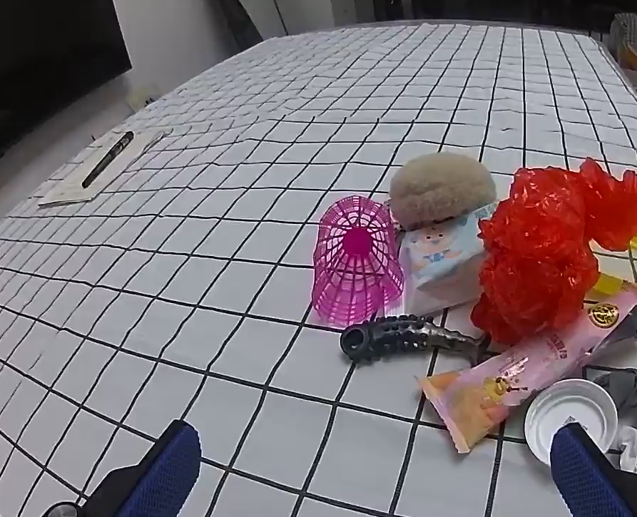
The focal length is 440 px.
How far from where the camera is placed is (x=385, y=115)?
0.470 m

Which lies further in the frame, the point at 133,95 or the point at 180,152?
the point at 133,95

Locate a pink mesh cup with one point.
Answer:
(355,261)

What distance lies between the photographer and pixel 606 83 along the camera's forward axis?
0.499 m

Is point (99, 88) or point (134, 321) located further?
point (99, 88)

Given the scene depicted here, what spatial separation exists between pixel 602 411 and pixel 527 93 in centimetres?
45.3

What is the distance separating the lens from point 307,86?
0.618 meters

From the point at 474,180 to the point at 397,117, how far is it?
25.0 cm

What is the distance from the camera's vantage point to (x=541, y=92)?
0.478 meters

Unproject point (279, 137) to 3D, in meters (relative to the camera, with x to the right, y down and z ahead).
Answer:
(-0.045, -0.135, 0.474)

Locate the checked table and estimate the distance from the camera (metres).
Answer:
[262, 510], 0.165 metres

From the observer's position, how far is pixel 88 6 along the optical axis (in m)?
1.250

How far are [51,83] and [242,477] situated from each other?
5.028ft

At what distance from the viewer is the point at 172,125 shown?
61.9cm

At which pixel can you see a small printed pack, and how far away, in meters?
(441,261), 0.223 meters

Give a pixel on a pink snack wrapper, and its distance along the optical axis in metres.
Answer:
(526,375), 0.164 metres

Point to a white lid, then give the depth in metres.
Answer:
(574, 412), 0.155 metres

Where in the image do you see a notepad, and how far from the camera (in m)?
(105, 161), 0.544 m

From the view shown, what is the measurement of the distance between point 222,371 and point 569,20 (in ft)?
12.669

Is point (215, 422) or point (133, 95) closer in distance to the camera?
point (215, 422)

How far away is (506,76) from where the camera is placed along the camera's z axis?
54.0 centimetres

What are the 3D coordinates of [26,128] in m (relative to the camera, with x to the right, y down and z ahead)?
(-0.966, -0.446, 1.159)

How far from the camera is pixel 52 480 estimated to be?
19.3 cm
